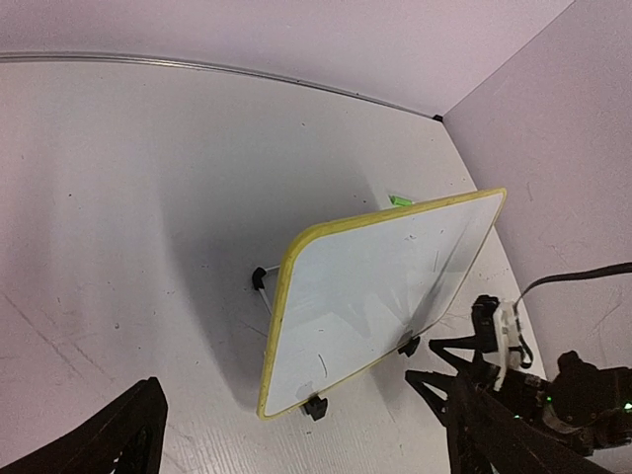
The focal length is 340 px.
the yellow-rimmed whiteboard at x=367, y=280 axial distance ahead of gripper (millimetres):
138
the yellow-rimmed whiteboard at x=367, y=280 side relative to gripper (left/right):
right
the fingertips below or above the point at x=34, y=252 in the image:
below
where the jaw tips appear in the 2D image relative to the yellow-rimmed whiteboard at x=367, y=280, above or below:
below
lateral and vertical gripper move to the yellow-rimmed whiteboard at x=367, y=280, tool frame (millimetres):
right: 43, down: 49
